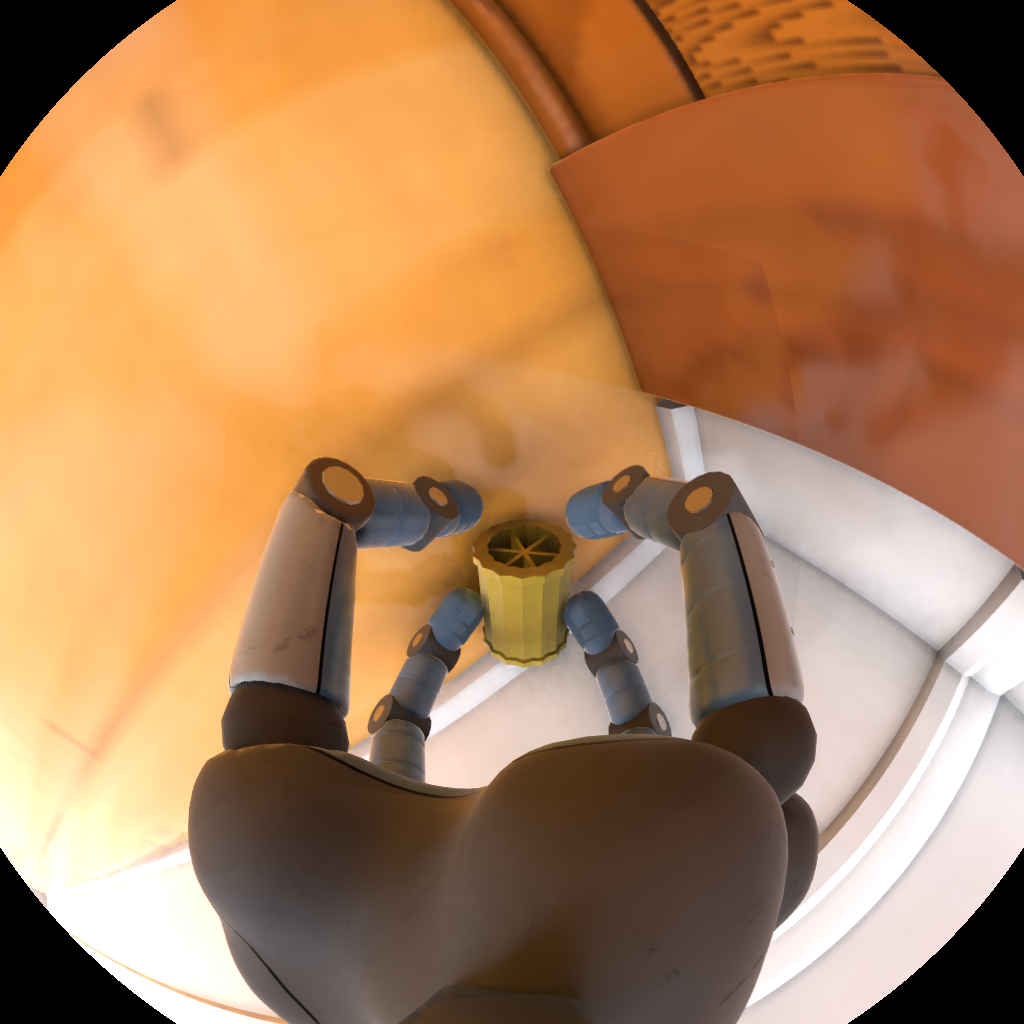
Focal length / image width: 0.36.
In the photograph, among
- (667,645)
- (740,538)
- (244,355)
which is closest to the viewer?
(740,538)

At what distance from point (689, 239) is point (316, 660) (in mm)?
163

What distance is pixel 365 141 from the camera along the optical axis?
0.08 meters

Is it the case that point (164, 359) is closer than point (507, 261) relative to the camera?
Yes

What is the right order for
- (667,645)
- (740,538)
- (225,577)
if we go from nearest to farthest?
(740,538) → (225,577) → (667,645)

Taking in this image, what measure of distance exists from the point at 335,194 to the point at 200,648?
0.716 ft

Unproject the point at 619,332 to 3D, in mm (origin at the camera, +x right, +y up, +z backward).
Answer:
(57, 95, -173)

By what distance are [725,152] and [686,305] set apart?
0.07 m

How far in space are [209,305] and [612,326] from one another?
0.18 m

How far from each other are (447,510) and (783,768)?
0.12m

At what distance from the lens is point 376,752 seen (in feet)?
0.38

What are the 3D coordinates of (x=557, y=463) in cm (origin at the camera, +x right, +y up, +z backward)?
(2.4, 2.5, -19.1)

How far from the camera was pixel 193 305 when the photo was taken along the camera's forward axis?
0.275 feet

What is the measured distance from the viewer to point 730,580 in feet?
0.21

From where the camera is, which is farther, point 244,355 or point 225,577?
point 225,577

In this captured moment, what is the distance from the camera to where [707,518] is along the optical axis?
0.264 feet

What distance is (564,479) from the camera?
0.649ft

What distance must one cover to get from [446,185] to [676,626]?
25.0 cm

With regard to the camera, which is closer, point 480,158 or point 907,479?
point 907,479

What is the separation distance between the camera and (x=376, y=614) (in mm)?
179

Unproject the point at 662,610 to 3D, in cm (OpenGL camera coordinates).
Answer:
(9.2, -6.0, -20.7)

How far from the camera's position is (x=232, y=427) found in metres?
0.11

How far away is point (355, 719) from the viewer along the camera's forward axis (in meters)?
0.20
